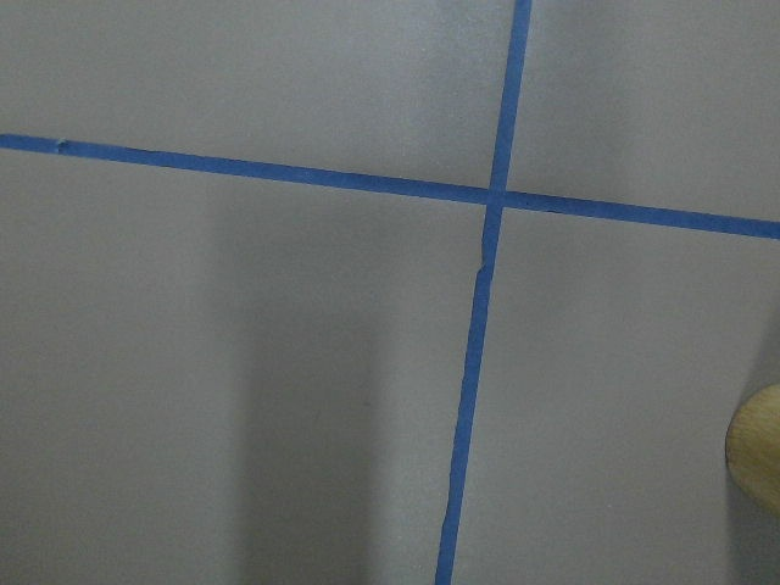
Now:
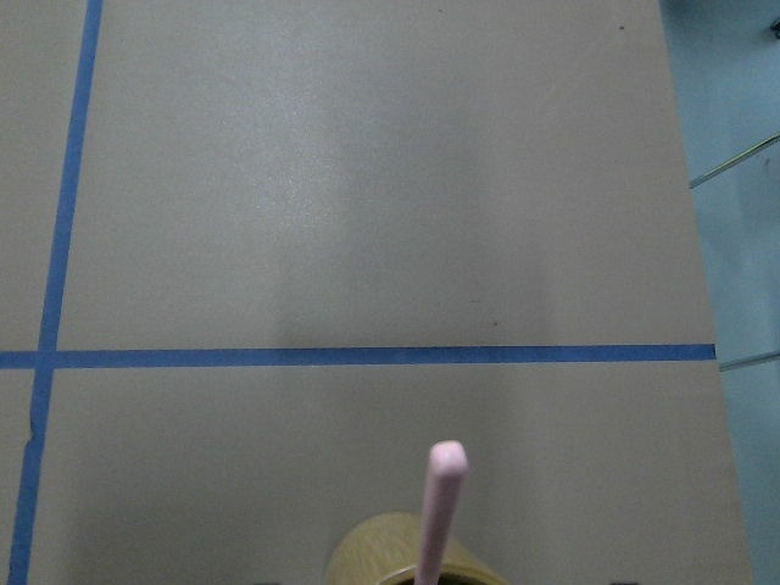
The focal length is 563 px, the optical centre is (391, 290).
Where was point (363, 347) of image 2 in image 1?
out of view
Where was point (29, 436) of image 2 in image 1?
[481, 264]
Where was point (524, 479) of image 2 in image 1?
out of view
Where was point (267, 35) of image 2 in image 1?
out of view
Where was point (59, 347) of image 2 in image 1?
[507, 190]
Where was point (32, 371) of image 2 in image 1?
[484, 206]
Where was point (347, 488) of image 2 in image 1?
[763, 353]
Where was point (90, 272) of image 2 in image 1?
[538, 117]
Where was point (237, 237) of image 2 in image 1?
[684, 95]
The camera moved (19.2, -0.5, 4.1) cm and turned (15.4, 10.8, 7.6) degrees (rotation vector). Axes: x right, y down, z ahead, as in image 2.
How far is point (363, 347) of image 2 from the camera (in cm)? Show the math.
Match in image 1: out of view, so can't triangulate
Depth by eye ~ 33.6 cm
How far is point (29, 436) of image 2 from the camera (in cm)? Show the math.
Match in image 1: (481, 264)
Lens distortion: small
Without the rotation = (481, 264) rotated by (-15.4, -10.8, -7.6) degrees = (381, 412)
Parallax in x = 381 - 29 = 352 px
Pixels from centre = 381 - 391 = -10 px
Depth = (focal length * move right - pixels from centre * move ahead) / parallax = (563 * 19.2 - (-10) * 4.1) / 352 = (10809.6 - (-41)) / 352 = 10850.6 / 352 = 30.8 cm
